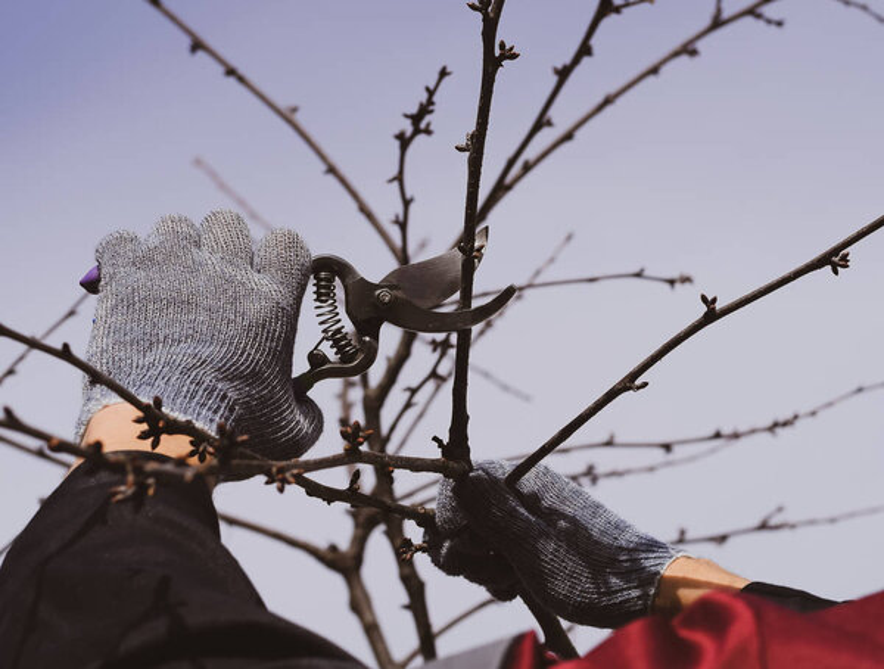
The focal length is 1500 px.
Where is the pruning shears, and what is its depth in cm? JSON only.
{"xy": [377, 308], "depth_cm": 75.1}
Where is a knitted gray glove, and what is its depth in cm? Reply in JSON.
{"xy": [547, 544], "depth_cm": 70.6}
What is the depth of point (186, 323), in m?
0.771
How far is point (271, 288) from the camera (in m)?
0.799
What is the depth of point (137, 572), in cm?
54.9
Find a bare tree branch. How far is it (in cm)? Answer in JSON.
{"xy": [597, 279], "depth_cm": 103.8}
